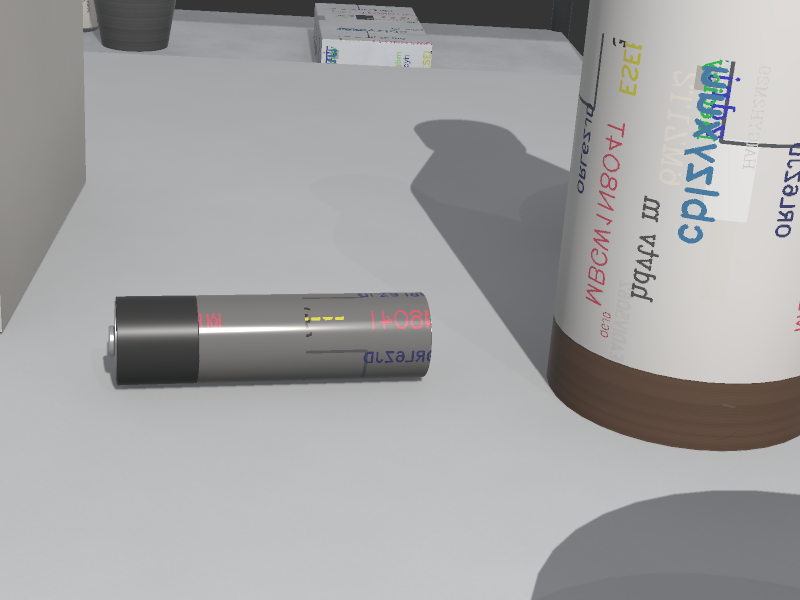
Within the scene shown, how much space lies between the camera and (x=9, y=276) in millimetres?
310

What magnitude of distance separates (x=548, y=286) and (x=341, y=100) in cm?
19.4

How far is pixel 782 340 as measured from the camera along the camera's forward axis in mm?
270

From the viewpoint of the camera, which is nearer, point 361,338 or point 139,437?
point 139,437

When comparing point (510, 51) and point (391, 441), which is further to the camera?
point (510, 51)

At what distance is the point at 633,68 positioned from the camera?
25.8cm

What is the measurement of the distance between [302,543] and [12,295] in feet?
0.378

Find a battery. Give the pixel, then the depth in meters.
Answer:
[269, 337], 0.282 meters

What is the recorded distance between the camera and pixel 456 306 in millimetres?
339

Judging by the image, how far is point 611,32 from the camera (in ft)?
0.859

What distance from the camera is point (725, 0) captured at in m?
0.244

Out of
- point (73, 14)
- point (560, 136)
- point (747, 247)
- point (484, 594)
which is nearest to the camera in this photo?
point (484, 594)

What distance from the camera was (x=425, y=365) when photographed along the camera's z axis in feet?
0.955

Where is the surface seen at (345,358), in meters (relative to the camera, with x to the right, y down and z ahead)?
(-0.011, 0.012, 0.286)

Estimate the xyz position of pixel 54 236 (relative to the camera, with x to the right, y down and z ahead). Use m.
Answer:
(-0.091, -0.017, 0.363)

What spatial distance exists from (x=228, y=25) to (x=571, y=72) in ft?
1.157

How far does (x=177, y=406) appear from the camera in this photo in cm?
27.9

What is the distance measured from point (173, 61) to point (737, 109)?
0.358 m
